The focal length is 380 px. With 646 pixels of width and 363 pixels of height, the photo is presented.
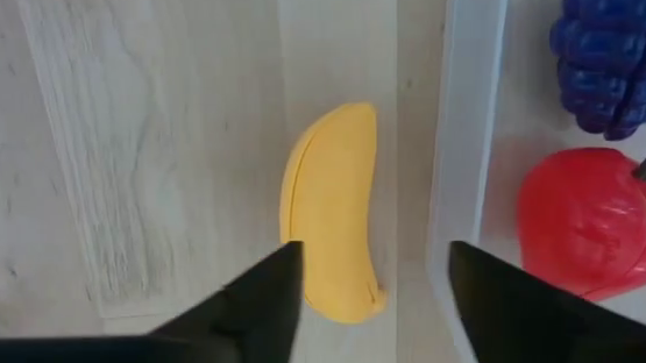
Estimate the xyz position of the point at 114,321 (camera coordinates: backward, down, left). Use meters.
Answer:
(-0.177, 0.065, 0.096)

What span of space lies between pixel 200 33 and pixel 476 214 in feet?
0.46

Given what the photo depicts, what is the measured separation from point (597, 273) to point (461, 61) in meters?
0.10

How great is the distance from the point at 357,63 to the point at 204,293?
12.3 centimetres

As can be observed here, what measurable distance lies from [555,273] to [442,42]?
10.1cm

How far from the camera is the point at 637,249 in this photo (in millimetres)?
118

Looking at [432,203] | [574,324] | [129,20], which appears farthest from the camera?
[432,203]

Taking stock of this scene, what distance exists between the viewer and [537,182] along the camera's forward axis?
0.14 metres

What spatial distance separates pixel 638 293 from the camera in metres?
0.18

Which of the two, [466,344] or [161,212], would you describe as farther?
[466,344]

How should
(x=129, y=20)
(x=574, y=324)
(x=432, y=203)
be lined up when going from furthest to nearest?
(x=432, y=203) → (x=129, y=20) → (x=574, y=324)

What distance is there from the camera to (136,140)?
158mm

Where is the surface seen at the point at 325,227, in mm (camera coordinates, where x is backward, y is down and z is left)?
(-141, 17, -1)

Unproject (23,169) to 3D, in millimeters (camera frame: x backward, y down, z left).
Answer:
(-160, -5, 121)

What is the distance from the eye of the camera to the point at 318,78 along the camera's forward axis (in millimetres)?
155

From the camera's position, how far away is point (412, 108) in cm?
15.9

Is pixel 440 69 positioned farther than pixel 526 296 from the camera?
Yes

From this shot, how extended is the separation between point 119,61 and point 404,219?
134mm

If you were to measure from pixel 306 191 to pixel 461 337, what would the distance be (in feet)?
0.40

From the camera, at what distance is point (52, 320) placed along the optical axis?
6.91 inches

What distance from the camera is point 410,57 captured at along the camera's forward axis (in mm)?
154

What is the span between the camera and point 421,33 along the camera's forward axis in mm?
152

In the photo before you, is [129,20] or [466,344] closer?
[129,20]
